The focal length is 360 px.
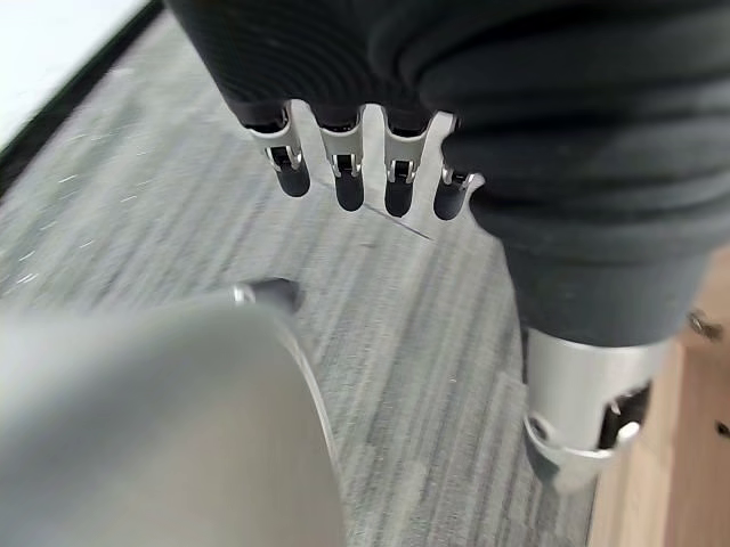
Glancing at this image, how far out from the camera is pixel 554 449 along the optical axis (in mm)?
79

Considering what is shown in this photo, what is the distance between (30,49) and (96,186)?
0.639 ft

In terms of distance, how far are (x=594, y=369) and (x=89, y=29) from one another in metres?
0.823

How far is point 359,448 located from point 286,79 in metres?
0.613

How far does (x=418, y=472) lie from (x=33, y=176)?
2.602ft

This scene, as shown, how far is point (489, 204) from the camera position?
6.1 centimetres

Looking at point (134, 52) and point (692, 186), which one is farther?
point (134, 52)

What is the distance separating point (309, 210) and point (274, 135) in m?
0.553

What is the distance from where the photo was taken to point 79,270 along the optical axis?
54.9 cm

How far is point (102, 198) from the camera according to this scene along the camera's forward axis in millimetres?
581

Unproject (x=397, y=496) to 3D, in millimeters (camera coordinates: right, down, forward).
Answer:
(40, 346, 607)

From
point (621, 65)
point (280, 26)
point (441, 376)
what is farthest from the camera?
point (441, 376)

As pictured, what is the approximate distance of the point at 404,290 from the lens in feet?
2.258

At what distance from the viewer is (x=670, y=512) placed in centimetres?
68.2

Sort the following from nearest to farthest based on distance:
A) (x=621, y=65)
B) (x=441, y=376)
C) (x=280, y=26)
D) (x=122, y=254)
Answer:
1. (x=621, y=65)
2. (x=280, y=26)
3. (x=122, y=254)
4. (x=441, y=376)

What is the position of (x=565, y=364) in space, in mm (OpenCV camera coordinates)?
(36, 14, 68)

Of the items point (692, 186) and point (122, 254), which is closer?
point (692, 186)

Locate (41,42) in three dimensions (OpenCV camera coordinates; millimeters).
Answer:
(-478, -358, 504)

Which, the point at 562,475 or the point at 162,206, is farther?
the point at 162,206

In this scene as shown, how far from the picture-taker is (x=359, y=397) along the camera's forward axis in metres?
0.623

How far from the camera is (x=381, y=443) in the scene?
617 mm

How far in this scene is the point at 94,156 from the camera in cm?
59.1
